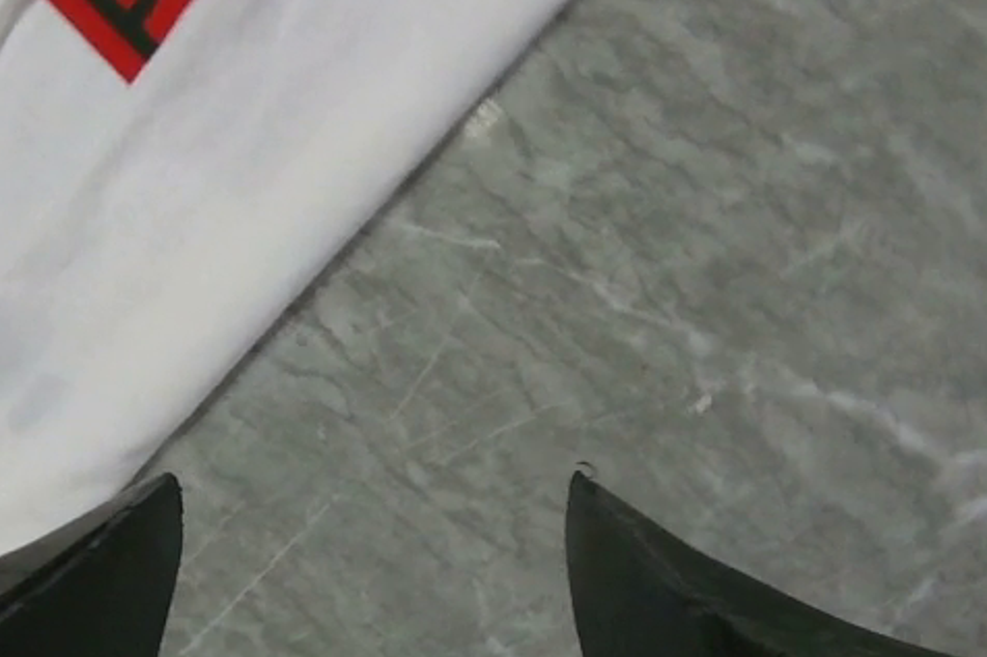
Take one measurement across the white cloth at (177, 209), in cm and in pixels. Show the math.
True size: about 13.9 cm
Edges: (1, 48), (282, 305)
Apparent size = sqrt((282 - 1)^2 + (305 - 48)^2) = 381 px
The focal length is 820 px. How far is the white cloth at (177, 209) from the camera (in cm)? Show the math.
Depth = focal length * true size / apparent size = 820 * 13.9 / 381 = 29.9 cm
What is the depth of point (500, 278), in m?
0.268
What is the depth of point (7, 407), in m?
0.303
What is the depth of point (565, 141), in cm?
26.1
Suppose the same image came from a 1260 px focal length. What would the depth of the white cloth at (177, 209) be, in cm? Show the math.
Depth = focal length * true size / apparent size = 1260 * 13.9 / 381 = 46.0 cm
